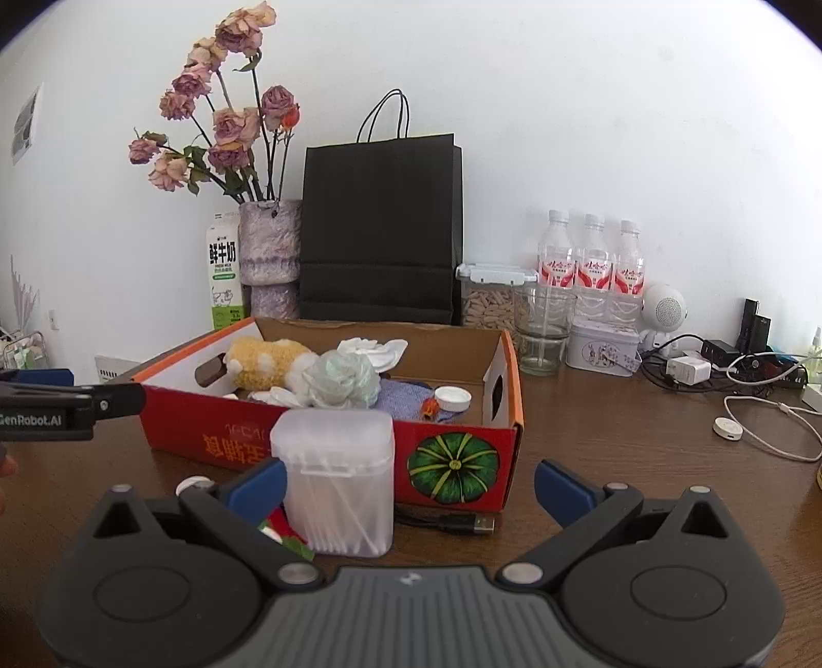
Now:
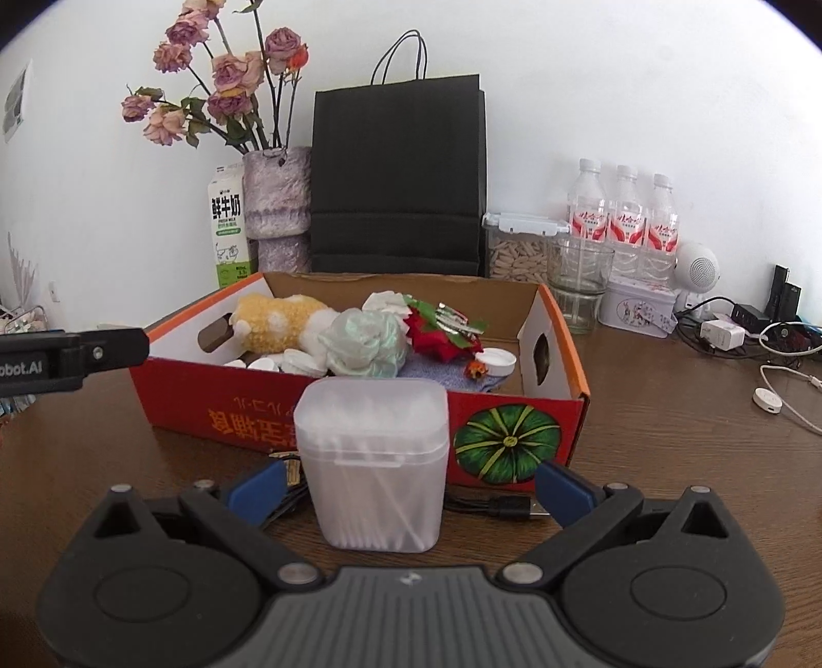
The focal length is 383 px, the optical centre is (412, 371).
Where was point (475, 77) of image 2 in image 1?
[450, 136]
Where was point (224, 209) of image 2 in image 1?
[220, 255]
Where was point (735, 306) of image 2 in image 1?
[704, 342]
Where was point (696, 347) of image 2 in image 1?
[660, 384]
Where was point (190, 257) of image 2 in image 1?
[187, 297]
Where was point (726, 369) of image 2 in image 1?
[690, 403]
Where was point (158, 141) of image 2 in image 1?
[162, 186]
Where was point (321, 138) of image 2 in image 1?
[310, 192]
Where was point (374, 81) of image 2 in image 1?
[360, 138]
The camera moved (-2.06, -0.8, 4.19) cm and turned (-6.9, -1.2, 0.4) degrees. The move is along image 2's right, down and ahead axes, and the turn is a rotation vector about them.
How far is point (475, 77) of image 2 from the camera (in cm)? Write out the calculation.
Match in image 1: (450, 136)
Lens distortion: too large to triangulate
Depth by eye ≈ 37.8 cm
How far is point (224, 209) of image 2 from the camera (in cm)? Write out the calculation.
Match in image 1: (220, 255)
Lens distortion: too large to triangulate
Depth by eye ≈ 57.9 cm
